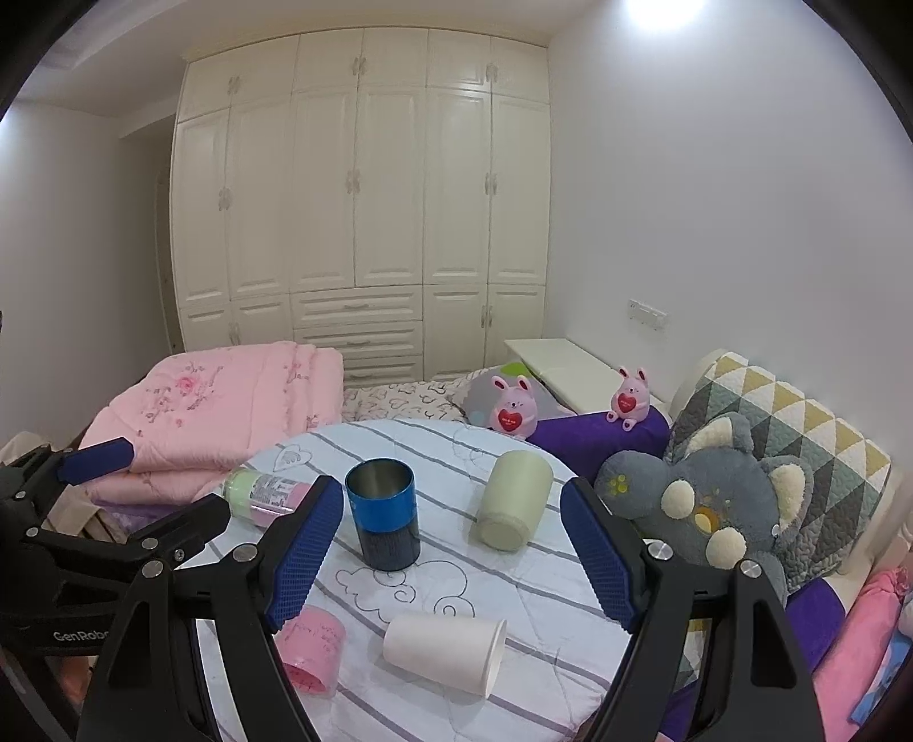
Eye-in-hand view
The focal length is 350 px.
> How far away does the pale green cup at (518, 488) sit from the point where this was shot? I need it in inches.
14.6in.
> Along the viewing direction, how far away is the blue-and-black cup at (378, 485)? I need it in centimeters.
I'd estimate 34.3cm.
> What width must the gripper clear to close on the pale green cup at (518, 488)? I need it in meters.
Something like 0.071m.
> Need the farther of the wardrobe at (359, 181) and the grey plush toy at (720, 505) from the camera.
Looks like the wardrobe.
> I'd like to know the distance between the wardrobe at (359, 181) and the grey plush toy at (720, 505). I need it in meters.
~2.086m
